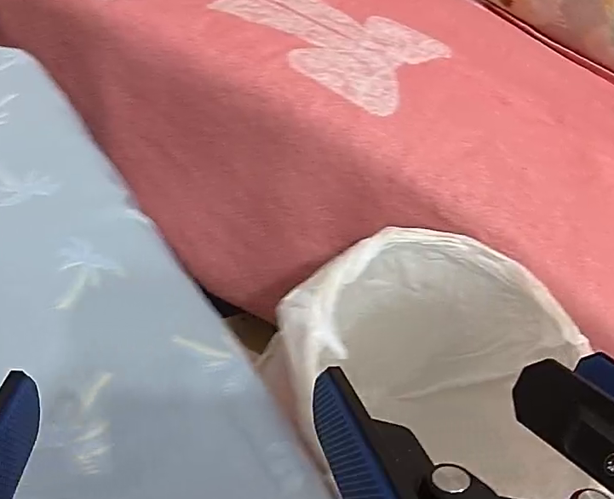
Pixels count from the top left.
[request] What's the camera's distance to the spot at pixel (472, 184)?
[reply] 16.2 in
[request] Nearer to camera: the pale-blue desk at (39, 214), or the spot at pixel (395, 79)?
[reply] the pale-blue desk at (39, 214)
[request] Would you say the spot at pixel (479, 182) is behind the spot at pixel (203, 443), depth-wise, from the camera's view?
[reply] yes
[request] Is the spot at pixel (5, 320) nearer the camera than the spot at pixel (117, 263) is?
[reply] yes
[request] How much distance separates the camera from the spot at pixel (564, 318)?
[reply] 14.7 in
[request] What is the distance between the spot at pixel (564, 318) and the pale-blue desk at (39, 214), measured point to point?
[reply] 15.1 in
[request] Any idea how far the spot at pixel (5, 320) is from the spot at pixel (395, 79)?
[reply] 16.2 in
